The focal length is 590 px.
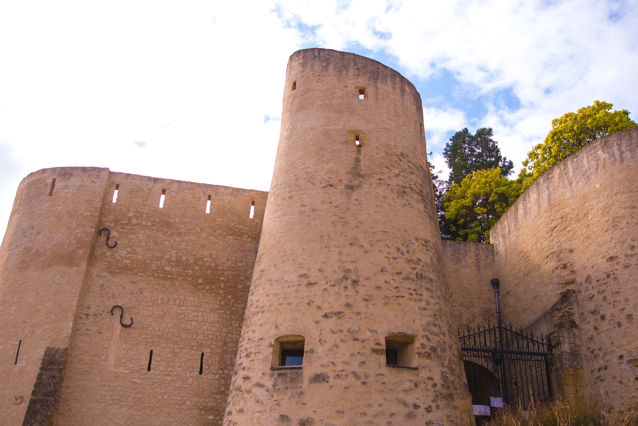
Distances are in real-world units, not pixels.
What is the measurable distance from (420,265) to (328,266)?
1644mm

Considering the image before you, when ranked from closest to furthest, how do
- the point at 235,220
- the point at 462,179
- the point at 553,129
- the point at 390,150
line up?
1. the point at 390,150
2. the point at 235,220
3. the point at 553,129
4. the point at 462,179

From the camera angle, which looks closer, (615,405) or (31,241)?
(615,405)

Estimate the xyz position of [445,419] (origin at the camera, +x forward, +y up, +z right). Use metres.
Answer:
(8.91, -3.13, 1.92)

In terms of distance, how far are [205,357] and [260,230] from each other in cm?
322

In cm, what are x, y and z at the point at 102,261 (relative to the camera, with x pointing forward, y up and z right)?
(1271, -102, -456)

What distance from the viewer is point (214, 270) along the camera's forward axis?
42.9ft

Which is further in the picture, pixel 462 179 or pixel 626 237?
pixel 462 179

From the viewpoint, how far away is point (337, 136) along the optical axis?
11.4m

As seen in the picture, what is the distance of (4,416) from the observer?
1095cm

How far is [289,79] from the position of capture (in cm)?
1266

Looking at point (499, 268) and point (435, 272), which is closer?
point (435, 272)

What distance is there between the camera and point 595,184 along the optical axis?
1135 centimetres

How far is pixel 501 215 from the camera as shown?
19.4m

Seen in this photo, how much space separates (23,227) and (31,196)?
2.61 feet

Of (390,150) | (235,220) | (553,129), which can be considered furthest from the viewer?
(553,129)

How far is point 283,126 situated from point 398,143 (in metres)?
2.43

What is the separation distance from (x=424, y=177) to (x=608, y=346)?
4.47 metres

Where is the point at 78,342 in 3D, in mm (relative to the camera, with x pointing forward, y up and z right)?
(11764, -2533, -4690)

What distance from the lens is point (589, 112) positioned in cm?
1879

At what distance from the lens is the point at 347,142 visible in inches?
448

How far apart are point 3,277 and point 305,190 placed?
6793 millimetres

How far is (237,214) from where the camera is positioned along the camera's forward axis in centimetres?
1384
